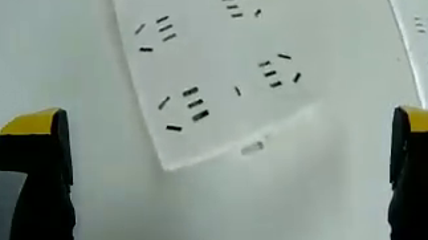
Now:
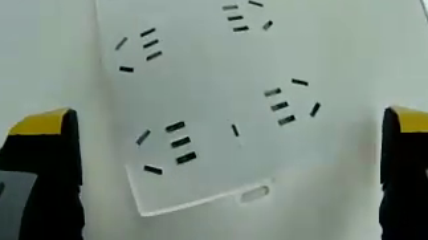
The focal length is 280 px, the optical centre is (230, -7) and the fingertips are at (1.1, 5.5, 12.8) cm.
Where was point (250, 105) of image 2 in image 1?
[247, 73]
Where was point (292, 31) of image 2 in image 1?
[278, 18]
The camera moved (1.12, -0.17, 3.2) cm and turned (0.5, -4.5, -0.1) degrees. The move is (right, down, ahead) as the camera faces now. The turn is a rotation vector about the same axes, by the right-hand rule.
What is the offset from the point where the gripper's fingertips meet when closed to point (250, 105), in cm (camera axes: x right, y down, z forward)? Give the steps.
Match in image 1: (247, 73)
Lens distortion: too large to triangulate
Depth by eye ≈ 9.8 cm
Right of the camera ≈ 0.7 cm
Down from the camera ≈ 4.2 cm
Offset = (right, down, depth) − fingertips = (0.7, 4.2, 9.8) − (1.1, 5.5, 12.8) = (-0.4, -1.3, -3.0) cm
Is that point where the fingertips would close? maybe
